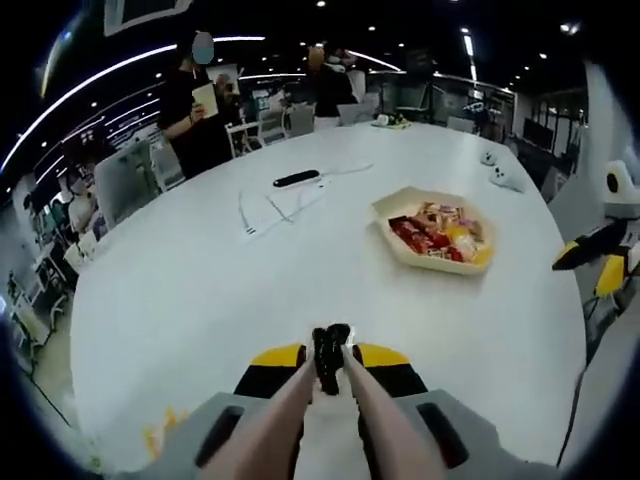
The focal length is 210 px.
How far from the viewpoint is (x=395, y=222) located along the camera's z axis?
304 millimetres

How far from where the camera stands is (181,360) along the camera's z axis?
0.560 feet

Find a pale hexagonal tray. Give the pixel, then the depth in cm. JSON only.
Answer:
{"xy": [400, 206], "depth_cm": 35.5}

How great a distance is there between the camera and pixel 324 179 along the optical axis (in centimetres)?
49.9

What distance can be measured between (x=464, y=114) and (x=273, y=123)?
14.156 ft

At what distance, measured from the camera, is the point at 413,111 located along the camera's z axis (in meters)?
1.624

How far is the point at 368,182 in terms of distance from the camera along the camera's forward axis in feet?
1.545

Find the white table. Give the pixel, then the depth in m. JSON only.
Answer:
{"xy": [200, 290], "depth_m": 0.253}

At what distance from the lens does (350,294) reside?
0.234m

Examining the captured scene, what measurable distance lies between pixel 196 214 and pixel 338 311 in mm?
414

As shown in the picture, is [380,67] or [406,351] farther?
[380,67]

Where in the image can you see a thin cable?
(277, 209)

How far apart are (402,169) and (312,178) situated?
25.1 centimetres

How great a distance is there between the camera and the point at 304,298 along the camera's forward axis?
0.236 meters

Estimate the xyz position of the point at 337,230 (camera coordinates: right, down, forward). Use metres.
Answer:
(0.019, -0.024, 0.330)

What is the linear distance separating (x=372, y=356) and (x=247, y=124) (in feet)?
10.991

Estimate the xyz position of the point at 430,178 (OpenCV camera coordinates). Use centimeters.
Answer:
(27.2, -17.4, 48.0)

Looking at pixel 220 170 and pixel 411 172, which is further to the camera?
pixel 220 170

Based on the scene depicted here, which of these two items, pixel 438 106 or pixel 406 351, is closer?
pixel 406 351

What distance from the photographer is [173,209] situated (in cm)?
48.5
